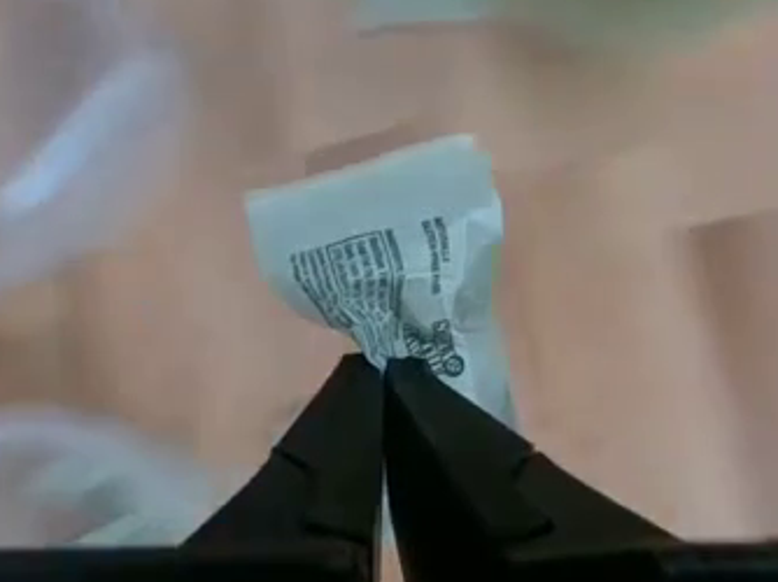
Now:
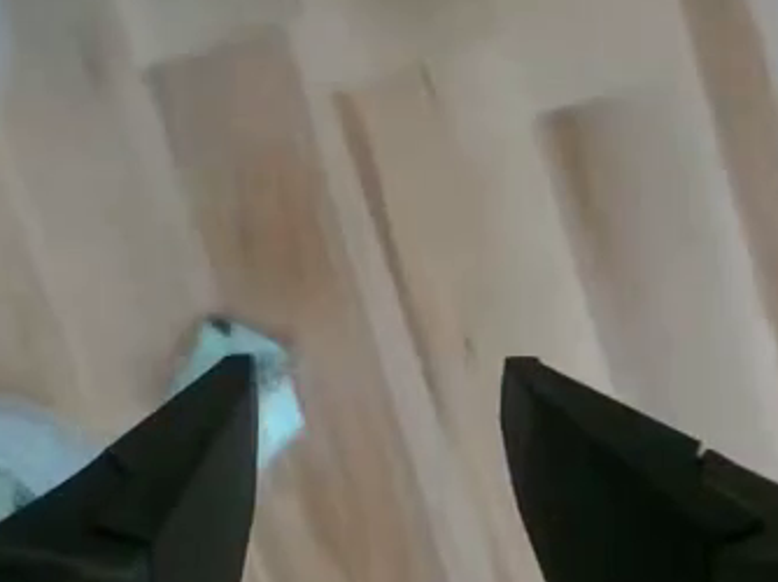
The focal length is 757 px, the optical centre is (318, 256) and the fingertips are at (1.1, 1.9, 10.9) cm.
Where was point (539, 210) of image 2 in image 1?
[675, 319]
